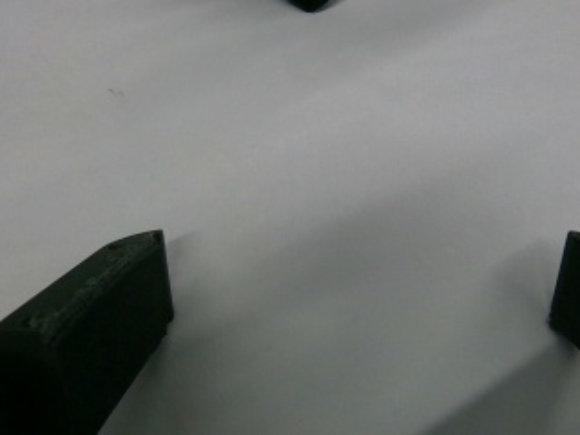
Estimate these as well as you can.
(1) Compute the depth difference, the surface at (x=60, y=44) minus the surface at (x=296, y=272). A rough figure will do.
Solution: ~5 cm.
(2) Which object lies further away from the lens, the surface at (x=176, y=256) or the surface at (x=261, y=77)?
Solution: The surface at (x=261, y=77).
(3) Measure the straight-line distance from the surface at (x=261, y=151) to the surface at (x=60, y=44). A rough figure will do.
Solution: ~9 cm.
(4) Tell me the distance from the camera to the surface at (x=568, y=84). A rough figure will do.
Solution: ~12 cm.
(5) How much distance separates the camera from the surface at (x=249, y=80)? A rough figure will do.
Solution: ~14 cm.
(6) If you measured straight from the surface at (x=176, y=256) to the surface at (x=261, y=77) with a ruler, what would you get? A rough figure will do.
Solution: ~7 cm.
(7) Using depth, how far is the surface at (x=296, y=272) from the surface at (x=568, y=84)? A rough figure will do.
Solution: ~11 cm.
